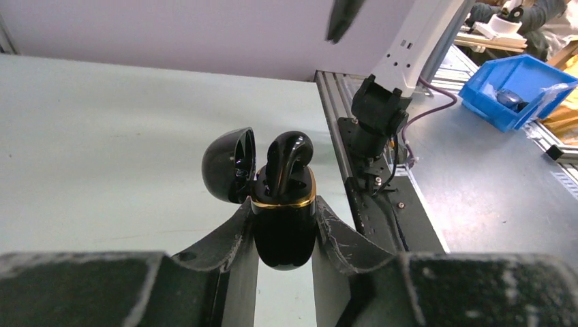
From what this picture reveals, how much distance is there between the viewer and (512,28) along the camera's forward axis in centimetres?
117.1

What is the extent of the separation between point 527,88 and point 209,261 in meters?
0.997

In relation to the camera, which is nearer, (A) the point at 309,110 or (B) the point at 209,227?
(B) the point at 209,227

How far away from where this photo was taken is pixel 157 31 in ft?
2.203

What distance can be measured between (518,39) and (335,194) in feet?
3.983

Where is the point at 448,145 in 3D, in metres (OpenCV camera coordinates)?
(0.341, -0.040, 0.631)

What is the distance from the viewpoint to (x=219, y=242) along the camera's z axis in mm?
86

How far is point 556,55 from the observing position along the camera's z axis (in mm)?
1460

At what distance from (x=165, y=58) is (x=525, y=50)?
5.113 feet

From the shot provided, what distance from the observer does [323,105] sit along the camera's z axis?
0.685 metres

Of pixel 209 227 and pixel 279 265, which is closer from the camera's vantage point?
pixel 279 265

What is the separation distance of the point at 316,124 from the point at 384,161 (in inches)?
6.30

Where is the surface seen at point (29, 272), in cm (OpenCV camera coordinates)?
(-2.9, 1.2, 3.3)

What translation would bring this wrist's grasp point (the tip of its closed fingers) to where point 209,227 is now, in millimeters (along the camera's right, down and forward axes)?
(-112, 70, 259)

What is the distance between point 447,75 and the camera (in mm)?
887

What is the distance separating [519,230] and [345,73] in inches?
20.76

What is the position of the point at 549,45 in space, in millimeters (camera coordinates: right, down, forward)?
(1229, -566, 1386)

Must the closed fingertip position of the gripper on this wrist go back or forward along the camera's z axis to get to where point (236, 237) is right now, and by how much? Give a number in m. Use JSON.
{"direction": "back", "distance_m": 0.059}

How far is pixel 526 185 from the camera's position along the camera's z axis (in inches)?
22.56

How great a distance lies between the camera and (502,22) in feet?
3.800

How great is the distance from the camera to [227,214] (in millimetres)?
428

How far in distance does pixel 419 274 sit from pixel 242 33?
2.451 ft

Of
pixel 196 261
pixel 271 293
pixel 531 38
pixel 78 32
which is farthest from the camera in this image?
pixel 531 38

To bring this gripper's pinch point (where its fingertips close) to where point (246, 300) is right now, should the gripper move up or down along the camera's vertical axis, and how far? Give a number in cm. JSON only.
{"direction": "down", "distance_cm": 2.3}

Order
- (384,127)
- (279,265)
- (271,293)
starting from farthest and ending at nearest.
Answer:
(384,127) > (271,293) > (279,265)

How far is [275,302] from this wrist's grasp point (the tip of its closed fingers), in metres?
0.249

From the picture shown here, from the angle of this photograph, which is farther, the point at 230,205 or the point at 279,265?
the point at 230,205
